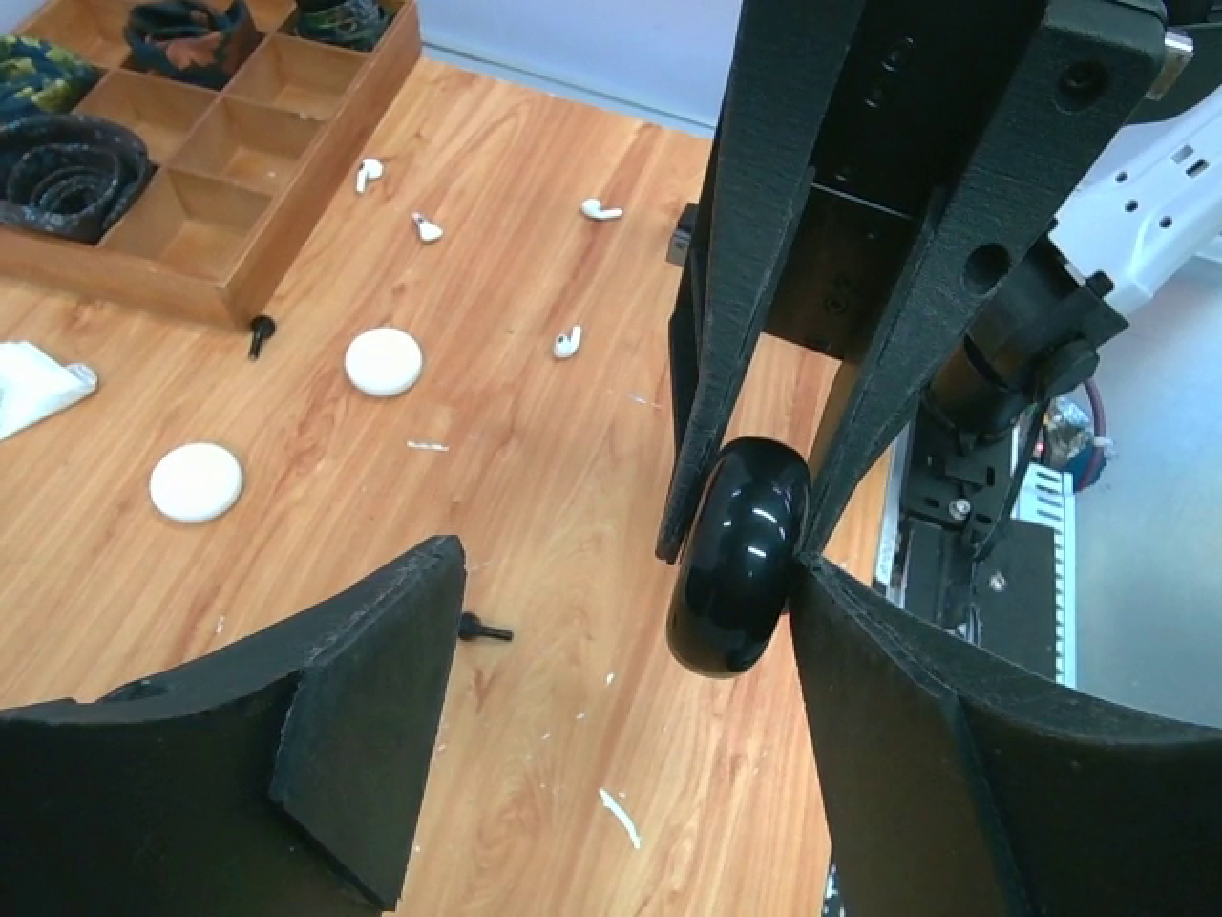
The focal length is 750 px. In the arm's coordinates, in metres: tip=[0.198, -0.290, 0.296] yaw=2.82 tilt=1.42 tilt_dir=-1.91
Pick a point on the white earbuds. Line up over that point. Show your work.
White earbuds: pixel (568, 342)
Spot straight below the gripper: (583, 780)
Offset right in the picture ~ -0.025 m
Offset up in the picture ~ 0.283 m
Picture right, in the arm's axes = (cos(yaw), sin(yaw)) = (cos(2.82), sin(2.82)) = (-0.949, 0.316)
Picture up, in the arm's axes = (-sin(yaw), cos(yaw)) = (-0.316, -0.949)
Move = offset right * picture right + offset up * picture up = -0.025 * (-0.949, 0.316) + 0.283 * (-0.316, -0.949) = (-0.066, -0.276) m
New position = tip + move = (0.198, -0.290) + (-0.066, -0.276) = (0.132, -0.566) m
Length of the move = sqrt((-0.066)**2 + (-0.276)**2) = 0.284 m
Lined up already (within 0.02 m)? 0.284 >= 0.02, so no
